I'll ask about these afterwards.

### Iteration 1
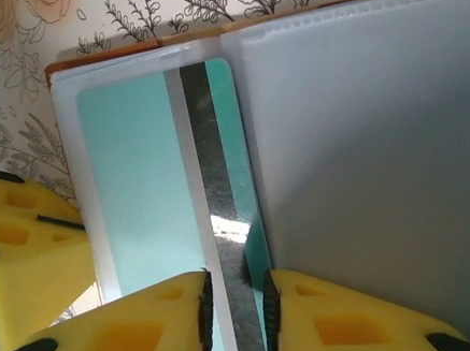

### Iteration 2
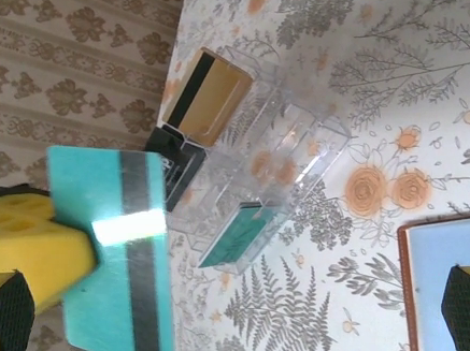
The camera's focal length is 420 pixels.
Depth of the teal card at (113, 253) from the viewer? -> about 15.5 cm
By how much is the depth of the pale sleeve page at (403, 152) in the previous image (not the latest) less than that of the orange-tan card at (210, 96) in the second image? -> 31.7 cm
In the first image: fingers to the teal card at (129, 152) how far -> about 4.7 cm
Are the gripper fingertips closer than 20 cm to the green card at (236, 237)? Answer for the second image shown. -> no
